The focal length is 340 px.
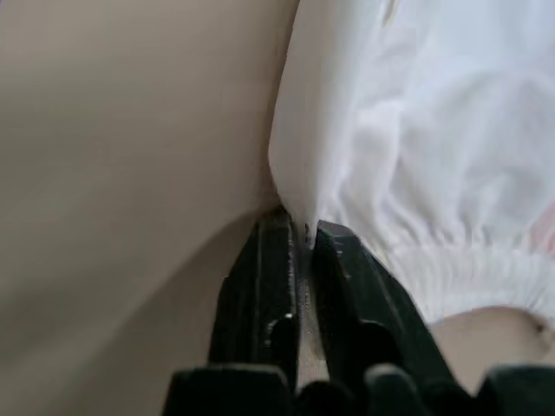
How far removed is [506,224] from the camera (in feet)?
0.436

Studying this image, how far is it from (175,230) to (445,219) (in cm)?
9.1

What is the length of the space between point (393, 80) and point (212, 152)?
0.057m

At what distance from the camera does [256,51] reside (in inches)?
3.41

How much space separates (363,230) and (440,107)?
0.048 metres

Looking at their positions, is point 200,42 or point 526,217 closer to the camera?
point 200,42

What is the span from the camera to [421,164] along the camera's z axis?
11.1 centimetres

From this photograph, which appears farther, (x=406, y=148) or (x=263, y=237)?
(x=406, y=148)

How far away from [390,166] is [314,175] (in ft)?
0.109

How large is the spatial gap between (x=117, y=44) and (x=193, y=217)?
0.141 feet

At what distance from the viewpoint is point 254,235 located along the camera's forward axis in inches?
3.06

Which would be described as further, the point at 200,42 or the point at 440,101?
the point at 440,101

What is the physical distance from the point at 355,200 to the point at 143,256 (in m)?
0.061

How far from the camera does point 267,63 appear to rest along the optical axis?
0.289 ft

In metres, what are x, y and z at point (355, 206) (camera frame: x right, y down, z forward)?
(0.025, 0.001, 0.102)

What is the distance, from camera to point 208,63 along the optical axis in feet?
0.269

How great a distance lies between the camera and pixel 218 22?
0.081 meters

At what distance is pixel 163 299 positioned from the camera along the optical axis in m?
0.089

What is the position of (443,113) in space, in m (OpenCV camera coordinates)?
(0.056, -0.030, 0.112)

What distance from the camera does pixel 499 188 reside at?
0.419ft

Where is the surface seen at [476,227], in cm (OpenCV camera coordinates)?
(7.6, 0.9, 12.7)
